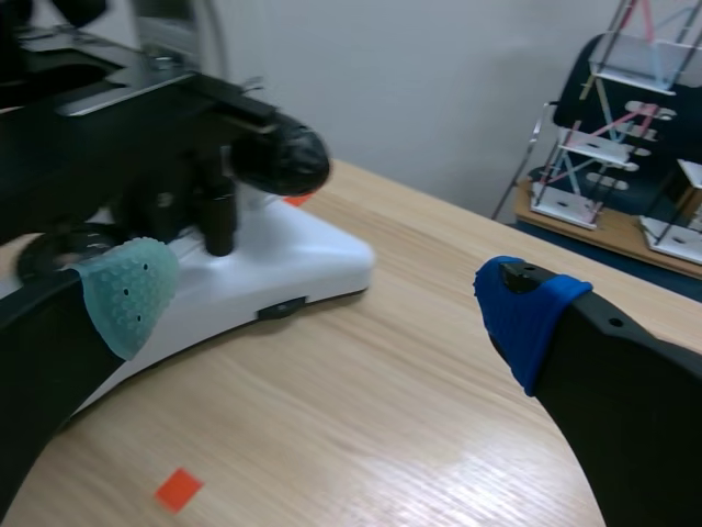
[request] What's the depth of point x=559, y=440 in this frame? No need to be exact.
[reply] about 0.31 m
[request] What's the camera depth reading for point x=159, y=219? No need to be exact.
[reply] about 0.26 m
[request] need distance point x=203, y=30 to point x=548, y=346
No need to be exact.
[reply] about 0.24 m
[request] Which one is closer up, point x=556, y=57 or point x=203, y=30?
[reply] point x=203, y=30
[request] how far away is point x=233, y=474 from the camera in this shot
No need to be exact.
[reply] about 0.26 m
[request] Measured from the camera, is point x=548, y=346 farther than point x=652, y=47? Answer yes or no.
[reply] no
